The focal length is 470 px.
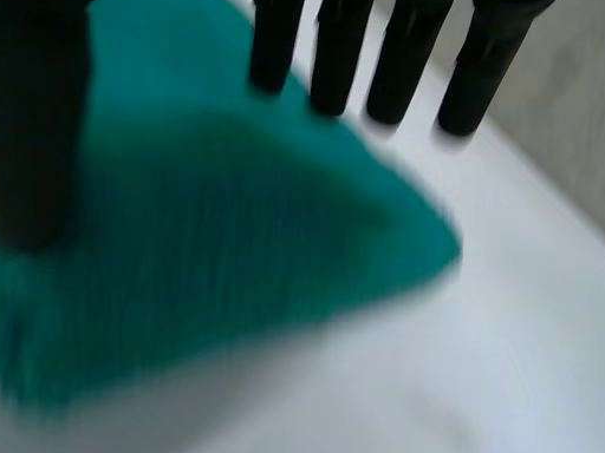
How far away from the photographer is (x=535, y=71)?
0.614m

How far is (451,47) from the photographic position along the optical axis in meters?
0.676

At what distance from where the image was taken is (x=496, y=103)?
2.119 ft

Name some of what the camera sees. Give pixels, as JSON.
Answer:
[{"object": "towel", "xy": [215, 241]}]

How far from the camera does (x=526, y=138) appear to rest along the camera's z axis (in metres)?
0.629

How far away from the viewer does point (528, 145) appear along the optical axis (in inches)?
24.74

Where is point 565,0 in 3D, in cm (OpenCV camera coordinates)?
(32.1, -27.7, 58.6)

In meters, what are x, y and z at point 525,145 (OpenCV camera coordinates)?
(0.292, -0.107, 0.631)

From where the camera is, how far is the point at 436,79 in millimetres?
644

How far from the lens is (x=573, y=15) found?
58.2 centimetres

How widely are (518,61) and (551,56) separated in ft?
0.125

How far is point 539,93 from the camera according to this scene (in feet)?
2.014
